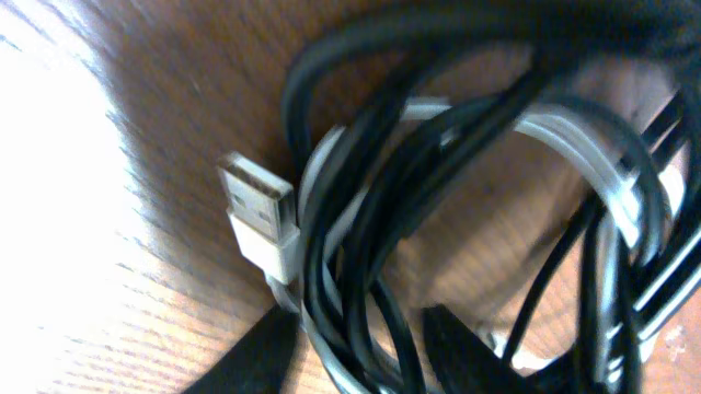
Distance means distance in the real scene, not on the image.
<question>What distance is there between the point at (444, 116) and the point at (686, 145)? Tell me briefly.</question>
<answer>roughly 86 mm</answer>
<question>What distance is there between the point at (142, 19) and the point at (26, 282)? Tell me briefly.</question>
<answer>roughly 56 mm</answer>
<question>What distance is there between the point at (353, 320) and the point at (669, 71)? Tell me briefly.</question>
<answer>roughly 107 mm</answer>
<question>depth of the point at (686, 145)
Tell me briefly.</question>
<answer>103 mm or so.</answer>
